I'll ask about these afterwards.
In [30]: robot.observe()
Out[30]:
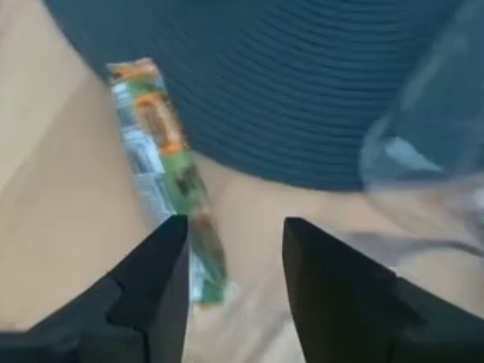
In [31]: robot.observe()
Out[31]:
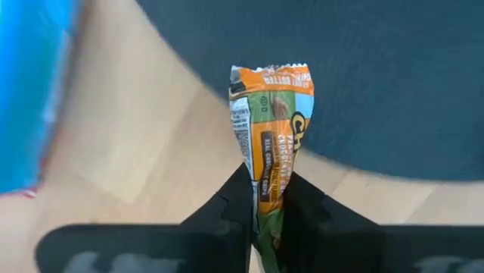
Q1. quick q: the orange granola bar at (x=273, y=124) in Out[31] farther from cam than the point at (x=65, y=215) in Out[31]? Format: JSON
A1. {"answer": false}

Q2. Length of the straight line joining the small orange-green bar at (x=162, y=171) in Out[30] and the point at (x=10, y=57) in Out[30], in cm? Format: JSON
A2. {"answer_cm": 10.0}

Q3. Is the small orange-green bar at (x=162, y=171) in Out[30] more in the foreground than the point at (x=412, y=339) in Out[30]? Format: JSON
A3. {"answer": false}

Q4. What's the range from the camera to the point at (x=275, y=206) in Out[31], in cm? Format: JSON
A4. {"answer_cm": 7.9}

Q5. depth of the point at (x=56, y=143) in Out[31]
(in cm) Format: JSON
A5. {"answer_cm": 14.0}

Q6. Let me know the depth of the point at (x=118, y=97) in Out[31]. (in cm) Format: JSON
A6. {"answer_cm": 13.0}

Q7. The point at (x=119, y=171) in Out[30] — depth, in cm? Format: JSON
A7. {"answer_cm": 23.3}

